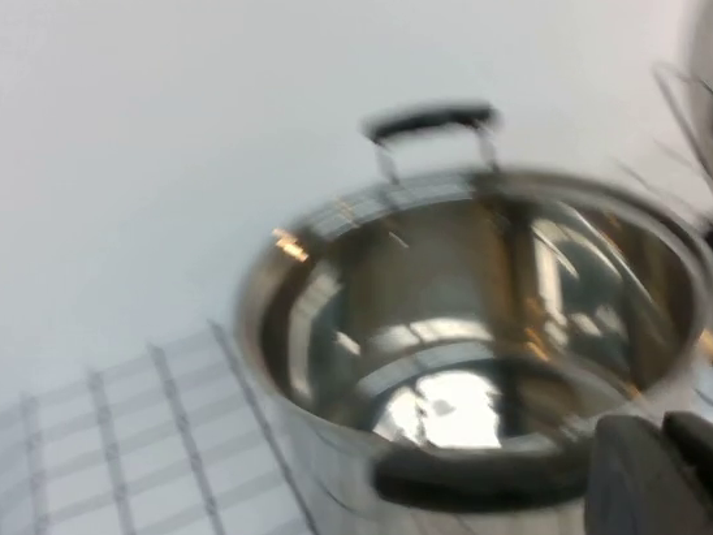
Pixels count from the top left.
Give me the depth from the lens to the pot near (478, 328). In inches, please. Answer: The depth is 21 in.
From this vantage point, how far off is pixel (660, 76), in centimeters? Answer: I'd say 69 cm.
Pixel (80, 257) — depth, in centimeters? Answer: Pixel (80, 257) sits about 57 cm away.
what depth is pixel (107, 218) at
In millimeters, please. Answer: Somewhere near 563 mm.
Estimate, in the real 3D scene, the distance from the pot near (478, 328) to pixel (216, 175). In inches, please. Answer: About 9 in, straight-line.
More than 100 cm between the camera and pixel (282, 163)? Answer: no
